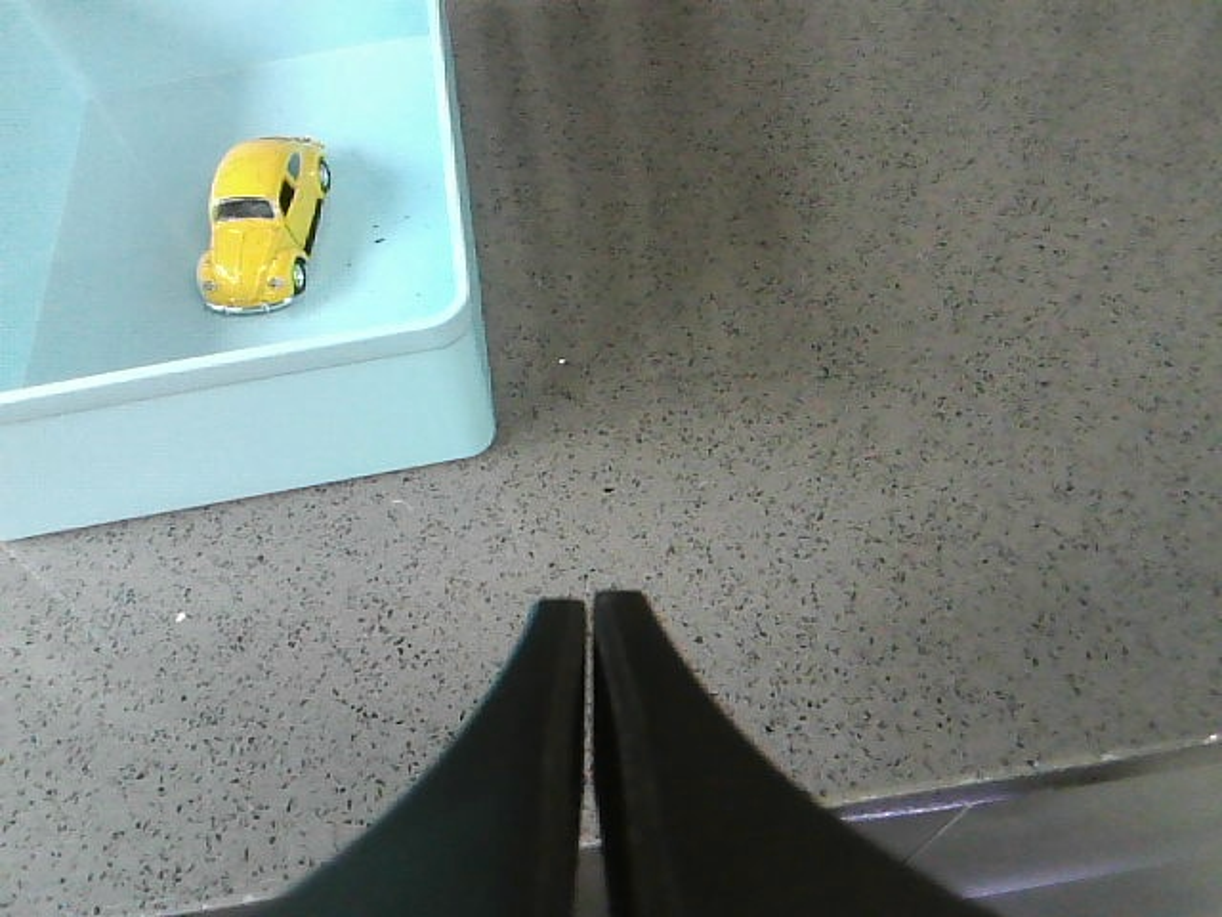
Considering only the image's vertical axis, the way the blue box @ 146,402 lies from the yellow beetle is down.
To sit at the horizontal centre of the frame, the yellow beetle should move right.
